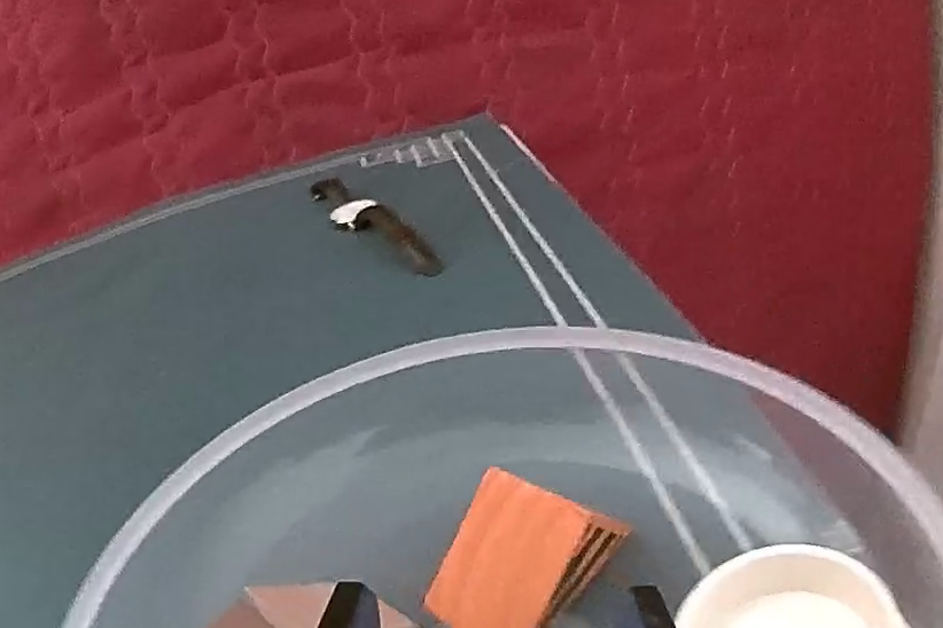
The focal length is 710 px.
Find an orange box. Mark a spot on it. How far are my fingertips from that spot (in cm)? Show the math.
Where the fingertips would meet: pixel (497, 615), depth ≈ 12.9 cm
Orange box: pixel (524, 552), depth ≈ 17.6 cm
Ahead = object depth - fingertip depth = 17.6 - 12.9 = 4.7 cm
Right of the fingertips ≈ 0.7 cm
Down from the fingertips ≈ -0.3 cm
Straight-line distance = √(ahead² + right² + down²) = √(4.7² + 0.7² + (-0.3)²) = 4.8 cm
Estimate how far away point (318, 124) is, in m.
0.548
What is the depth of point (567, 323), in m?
0.293
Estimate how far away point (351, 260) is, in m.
0.376
